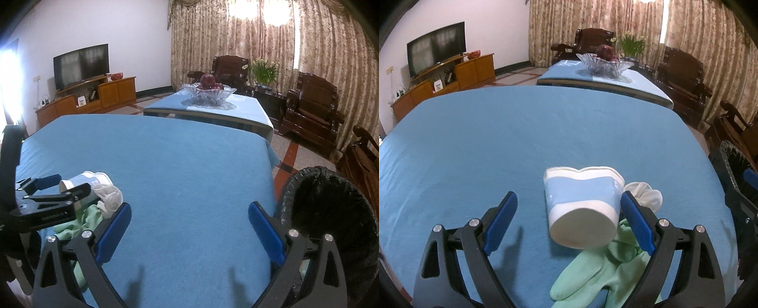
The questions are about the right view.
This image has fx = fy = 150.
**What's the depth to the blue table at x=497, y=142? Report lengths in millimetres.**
The camera is 221 mm from the blue table at x=497, y=142.

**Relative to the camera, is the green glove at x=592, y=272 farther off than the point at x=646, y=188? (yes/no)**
No

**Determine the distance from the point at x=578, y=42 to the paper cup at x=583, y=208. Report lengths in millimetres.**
It comes to 2972 mm.

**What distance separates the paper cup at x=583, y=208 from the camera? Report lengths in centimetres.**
The depth is 8.9 cm.

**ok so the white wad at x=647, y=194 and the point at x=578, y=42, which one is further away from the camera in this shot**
The point at x=578, y=42 is deeper.

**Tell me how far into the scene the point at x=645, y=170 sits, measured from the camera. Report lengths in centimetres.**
Maybe 19.2 cm.

